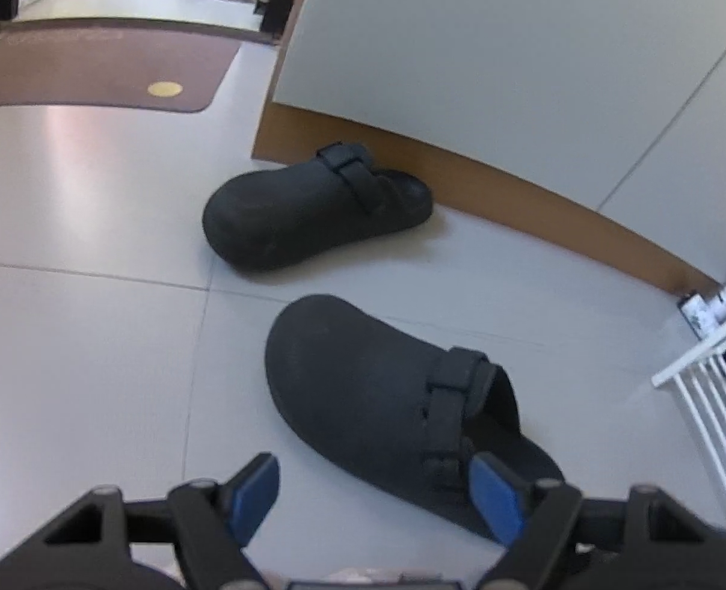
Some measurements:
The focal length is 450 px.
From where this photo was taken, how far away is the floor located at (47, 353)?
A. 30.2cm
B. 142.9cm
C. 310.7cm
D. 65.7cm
A.
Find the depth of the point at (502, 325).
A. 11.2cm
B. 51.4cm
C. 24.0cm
B.
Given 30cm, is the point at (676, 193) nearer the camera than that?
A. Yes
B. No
B.
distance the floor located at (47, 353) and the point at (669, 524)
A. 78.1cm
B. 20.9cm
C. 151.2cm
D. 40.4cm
D.
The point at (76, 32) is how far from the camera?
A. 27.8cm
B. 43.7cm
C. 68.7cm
C.
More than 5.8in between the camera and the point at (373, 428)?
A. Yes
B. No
A.
